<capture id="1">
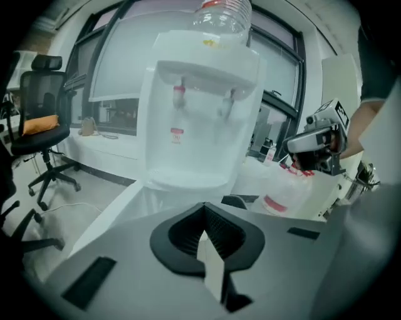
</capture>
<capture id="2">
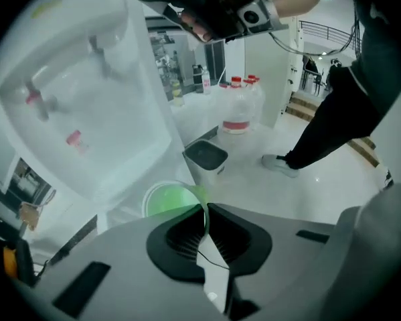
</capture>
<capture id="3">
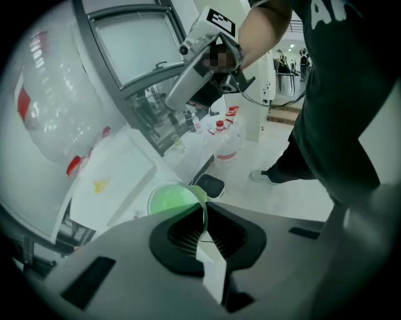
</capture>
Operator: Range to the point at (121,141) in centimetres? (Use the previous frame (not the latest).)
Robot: 18.4cm
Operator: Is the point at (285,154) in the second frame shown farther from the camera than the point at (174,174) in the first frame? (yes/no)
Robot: yes
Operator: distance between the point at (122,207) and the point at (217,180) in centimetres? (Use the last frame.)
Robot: 68.2cm
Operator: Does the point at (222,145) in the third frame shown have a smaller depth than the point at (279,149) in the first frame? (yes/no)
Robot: yes
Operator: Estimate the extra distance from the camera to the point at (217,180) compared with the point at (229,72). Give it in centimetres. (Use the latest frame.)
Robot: 65.7cm
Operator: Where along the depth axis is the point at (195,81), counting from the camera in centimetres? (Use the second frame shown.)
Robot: 72.4cm
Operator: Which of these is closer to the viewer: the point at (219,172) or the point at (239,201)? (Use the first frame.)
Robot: the point at (219,172)
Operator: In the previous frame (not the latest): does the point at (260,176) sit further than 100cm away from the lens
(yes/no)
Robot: no
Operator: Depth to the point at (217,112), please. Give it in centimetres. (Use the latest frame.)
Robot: 122.5cm
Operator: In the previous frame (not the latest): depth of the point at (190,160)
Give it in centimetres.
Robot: 53.7cm
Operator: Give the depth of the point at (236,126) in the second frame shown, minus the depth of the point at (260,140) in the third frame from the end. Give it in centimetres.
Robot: -39.9cm
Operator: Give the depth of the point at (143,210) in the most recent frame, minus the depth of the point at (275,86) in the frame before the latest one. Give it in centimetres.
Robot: -40.7cm
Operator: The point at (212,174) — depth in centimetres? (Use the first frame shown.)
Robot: 28.9cm
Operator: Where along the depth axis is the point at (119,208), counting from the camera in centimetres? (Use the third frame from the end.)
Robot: 16.8cm
